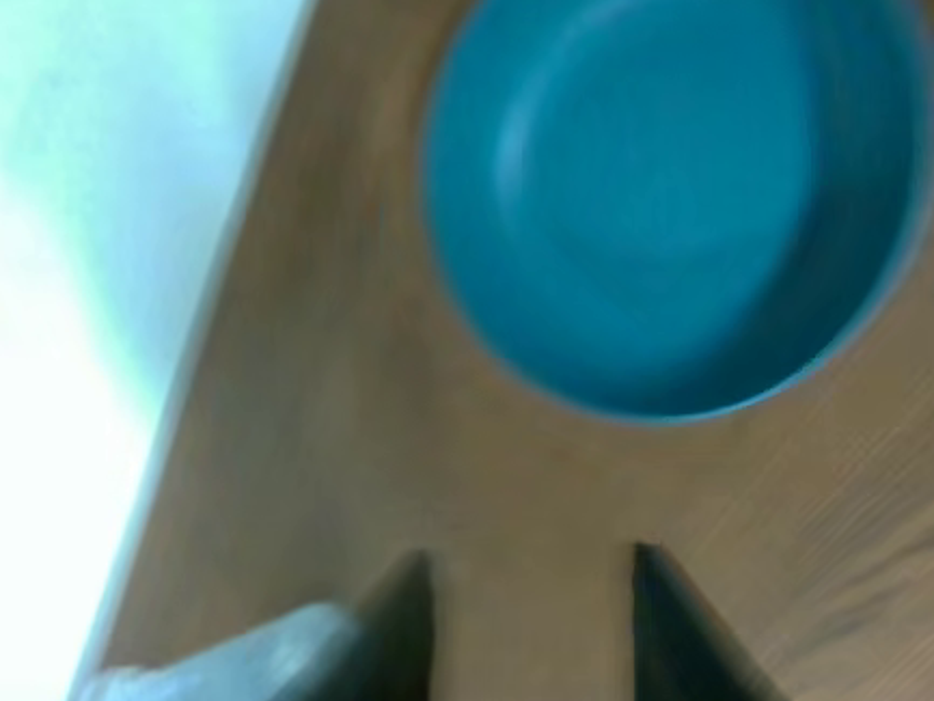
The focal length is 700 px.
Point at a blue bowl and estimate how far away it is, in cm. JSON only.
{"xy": [682, 152], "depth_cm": 30.7}
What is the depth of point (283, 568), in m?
0.470
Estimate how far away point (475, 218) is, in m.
0.346
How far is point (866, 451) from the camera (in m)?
0.284
